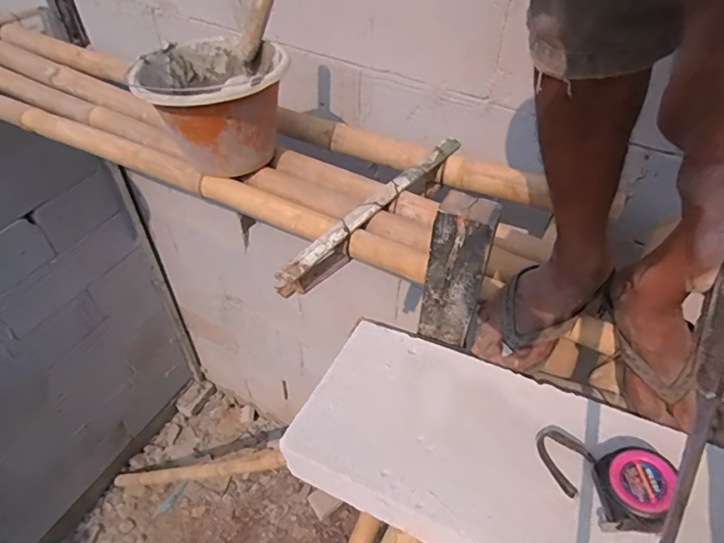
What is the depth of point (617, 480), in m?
0.46
